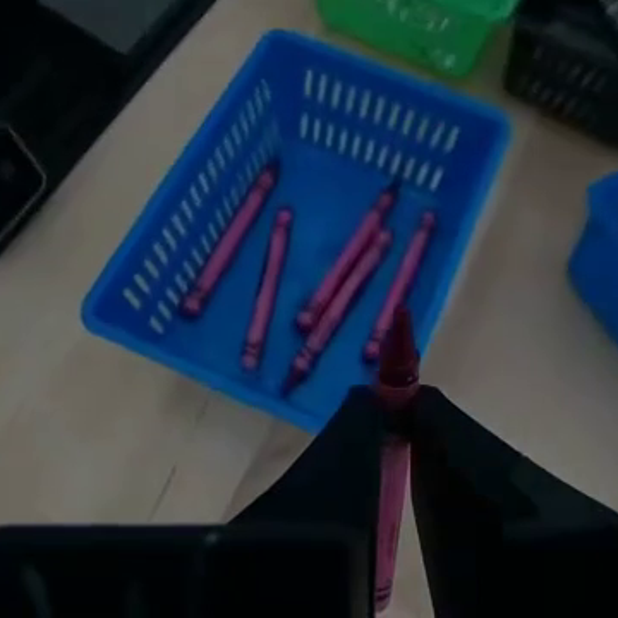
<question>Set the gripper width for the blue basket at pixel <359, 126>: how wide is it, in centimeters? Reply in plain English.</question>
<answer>The physical width of the blue basket at pixel <359, 126> comes out to 11.3 centimeters.</answer>
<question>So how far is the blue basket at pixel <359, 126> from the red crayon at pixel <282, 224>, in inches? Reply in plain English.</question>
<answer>distance from the blue basket at pixel <359, 126> to the red crayon at pixel <282, 224> is roughly 2.3 inches</answer>
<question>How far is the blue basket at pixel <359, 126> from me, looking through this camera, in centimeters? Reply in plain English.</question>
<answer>From the viewpoint of this photo, the blue basket at pixel <359, 126> is 26.3 centimeters away.</answer>
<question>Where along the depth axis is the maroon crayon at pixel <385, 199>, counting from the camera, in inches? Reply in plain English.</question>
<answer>The maroon crayon at pixel <385, 199> sits 10.6 inches from the camera.</answer>
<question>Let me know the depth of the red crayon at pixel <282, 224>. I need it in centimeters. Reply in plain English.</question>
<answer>The red crayon at pixel <282, 224> lies at roughly 26.0 centimeters from the camera.</answer>
